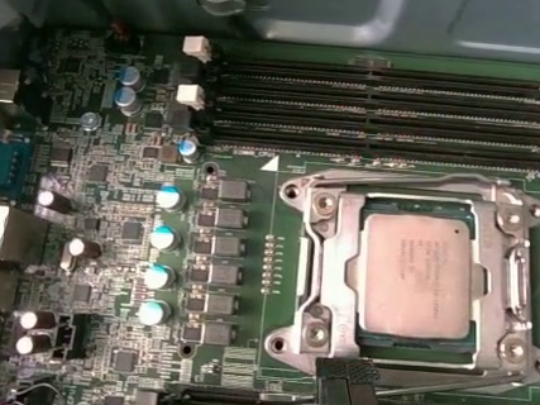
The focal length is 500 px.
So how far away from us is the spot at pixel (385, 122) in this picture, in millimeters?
About 192 millimeters from the camera.
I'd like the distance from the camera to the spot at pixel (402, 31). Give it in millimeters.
The camera is 188 millimeters from the spot at pixel (402, 31).
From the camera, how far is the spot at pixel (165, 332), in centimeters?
Roughly 18.5 centimeters from the viewpoint.
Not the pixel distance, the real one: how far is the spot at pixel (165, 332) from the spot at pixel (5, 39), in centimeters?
Just about 12.5 centimeters.
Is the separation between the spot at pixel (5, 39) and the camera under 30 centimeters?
Yes.
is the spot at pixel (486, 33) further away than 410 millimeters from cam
No.
